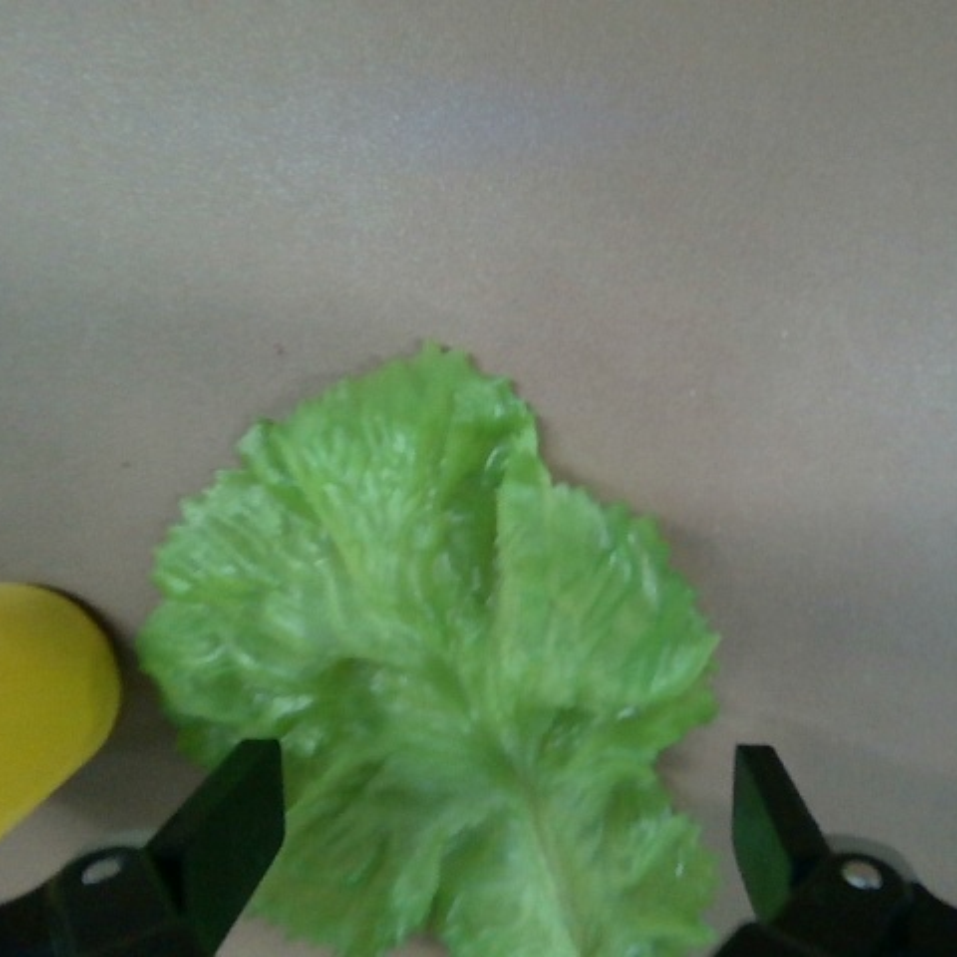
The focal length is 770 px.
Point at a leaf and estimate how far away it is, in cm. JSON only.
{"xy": [445, 680], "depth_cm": 16.4}
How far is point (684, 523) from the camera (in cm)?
17.2
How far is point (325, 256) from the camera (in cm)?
16.4
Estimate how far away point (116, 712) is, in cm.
17.6
